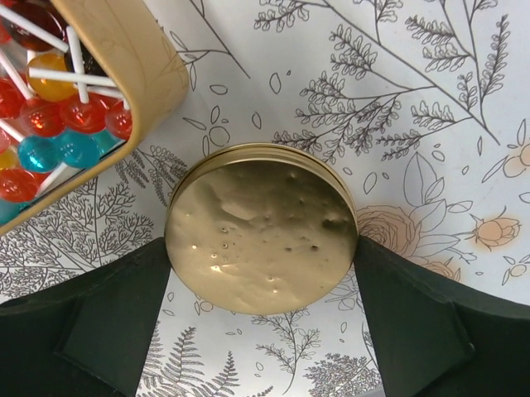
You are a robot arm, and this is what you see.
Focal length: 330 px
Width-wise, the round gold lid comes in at 0.08 m.
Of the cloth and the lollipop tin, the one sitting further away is the cloth.
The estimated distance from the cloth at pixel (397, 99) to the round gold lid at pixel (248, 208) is 0.07 m.
